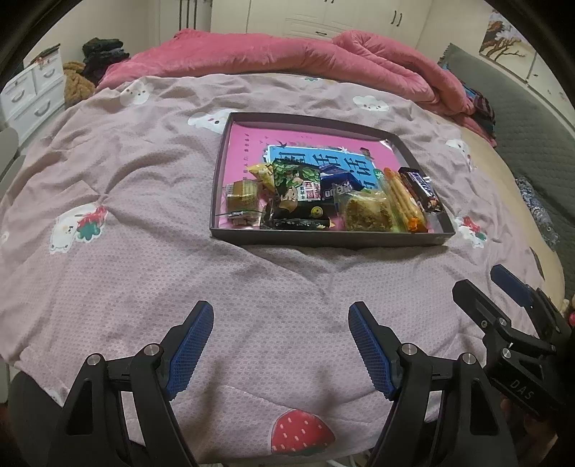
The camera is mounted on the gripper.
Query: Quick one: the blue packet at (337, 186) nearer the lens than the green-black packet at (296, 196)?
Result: No.
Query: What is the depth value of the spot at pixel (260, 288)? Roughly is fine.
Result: 20cm.
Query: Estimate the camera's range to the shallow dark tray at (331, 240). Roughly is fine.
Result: 21cm.
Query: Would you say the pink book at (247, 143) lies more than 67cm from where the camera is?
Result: No.
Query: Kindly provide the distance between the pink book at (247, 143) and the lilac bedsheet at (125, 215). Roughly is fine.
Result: 20cm.
